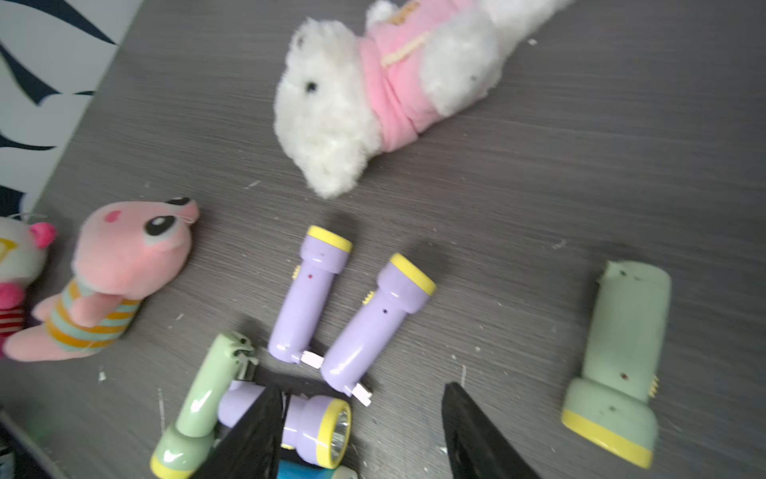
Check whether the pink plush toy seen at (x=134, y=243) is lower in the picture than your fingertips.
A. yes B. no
B.
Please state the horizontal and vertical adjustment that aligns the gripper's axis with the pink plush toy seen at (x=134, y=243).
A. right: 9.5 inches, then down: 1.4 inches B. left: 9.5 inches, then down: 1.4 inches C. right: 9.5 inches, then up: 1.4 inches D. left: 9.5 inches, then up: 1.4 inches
B.
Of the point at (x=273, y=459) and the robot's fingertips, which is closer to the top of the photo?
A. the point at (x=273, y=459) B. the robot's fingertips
B.
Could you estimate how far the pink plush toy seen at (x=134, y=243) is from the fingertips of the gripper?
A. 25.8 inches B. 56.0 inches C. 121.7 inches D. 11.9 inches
D.
